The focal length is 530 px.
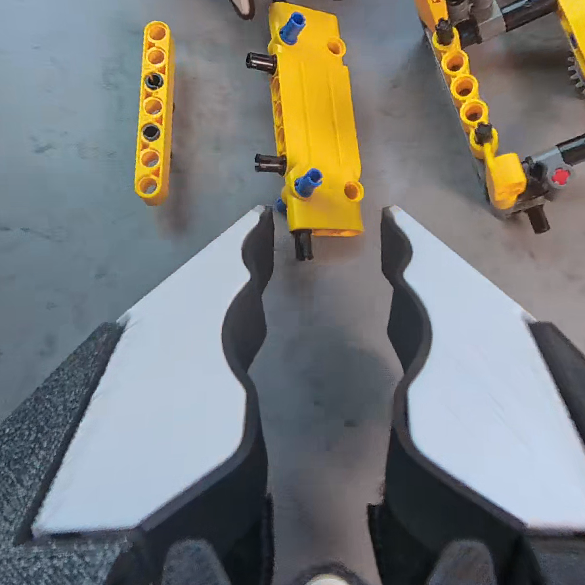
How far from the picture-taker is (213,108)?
17.0 centimetres

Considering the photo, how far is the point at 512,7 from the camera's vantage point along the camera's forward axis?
0.154 meters

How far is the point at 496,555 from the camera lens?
6.4 centimetres

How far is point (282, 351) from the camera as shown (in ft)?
0.517

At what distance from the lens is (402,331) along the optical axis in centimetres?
10.7

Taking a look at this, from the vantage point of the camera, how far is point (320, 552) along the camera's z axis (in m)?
0.148

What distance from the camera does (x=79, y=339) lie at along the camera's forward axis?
6.31 inches

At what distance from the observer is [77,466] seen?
7.3 centimetres

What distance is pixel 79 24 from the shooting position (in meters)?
0.177
